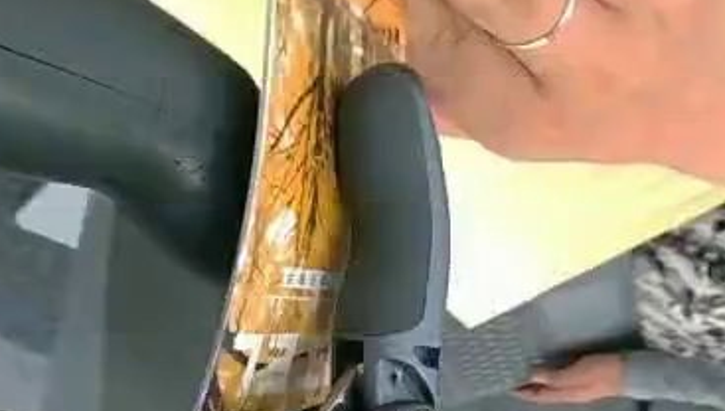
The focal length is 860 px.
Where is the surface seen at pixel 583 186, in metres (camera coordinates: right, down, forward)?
(0.122, -0.010, 0.482)

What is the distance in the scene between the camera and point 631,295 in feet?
2.692

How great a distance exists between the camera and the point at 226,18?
13.98 inches

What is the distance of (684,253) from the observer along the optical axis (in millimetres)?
750

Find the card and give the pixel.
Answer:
[281,166]

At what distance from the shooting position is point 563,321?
0.861 m

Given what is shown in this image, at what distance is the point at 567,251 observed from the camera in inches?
20.78

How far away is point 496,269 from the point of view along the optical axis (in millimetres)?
525

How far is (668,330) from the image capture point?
2.610 ft

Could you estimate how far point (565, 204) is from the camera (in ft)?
1.611
